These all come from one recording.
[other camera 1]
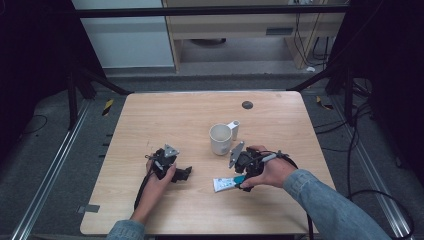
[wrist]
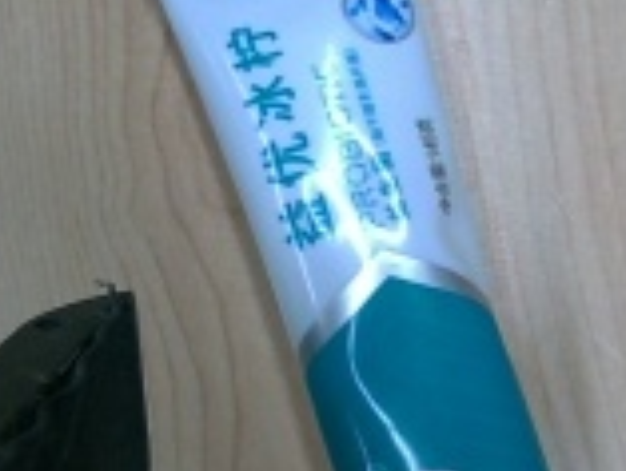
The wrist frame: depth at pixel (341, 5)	14.4 cm
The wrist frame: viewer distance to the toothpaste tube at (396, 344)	13.2 cm
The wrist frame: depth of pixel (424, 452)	12.9 cm
